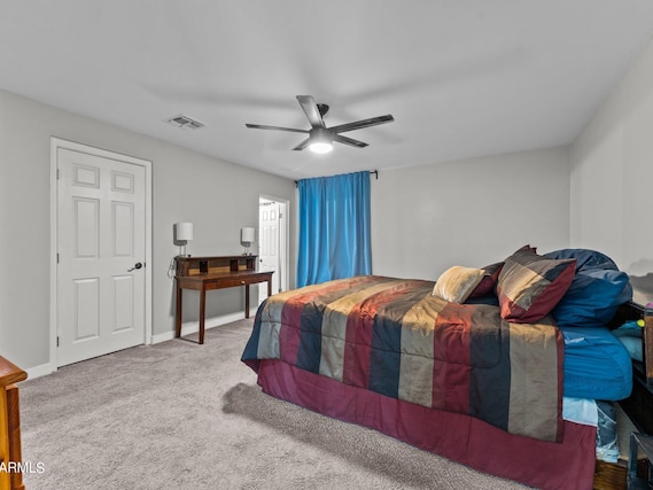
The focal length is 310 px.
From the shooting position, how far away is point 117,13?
65.4 inches

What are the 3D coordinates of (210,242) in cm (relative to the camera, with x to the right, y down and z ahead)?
(-159, -3, 424)

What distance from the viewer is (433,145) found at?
3.78m

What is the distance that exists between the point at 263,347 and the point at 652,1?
9.80 feet

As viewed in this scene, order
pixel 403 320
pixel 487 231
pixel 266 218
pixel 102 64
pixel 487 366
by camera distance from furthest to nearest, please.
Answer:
pixel 266 218
pixel 487 231
pixel 102 64
pixel 403 320
pixel 487 366

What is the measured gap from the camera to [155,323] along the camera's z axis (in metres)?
3.60

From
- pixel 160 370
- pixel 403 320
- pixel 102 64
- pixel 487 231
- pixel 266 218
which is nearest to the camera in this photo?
pixel 403 320

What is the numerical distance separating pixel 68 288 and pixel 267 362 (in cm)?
210

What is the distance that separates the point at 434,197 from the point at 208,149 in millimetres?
3237

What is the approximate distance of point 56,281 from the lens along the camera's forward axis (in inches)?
111

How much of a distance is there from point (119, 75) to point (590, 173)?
4.16 m

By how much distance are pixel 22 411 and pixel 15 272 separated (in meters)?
1.14

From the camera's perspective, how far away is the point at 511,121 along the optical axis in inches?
120

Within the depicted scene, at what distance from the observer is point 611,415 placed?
1.38 m

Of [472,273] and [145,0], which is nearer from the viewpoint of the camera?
[145,0]

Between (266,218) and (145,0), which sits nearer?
(145,0)

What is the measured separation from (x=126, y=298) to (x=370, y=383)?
2862 mm

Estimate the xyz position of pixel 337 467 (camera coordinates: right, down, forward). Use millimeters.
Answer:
(60, 1159, 1605)

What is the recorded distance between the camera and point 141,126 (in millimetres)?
3241

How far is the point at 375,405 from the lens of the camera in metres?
1.91

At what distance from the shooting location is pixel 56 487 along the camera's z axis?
1466 millimetres

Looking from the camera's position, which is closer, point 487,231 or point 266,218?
point 487,231

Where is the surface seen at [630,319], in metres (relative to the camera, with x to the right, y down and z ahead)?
(1.47, 0.36, 1.47)
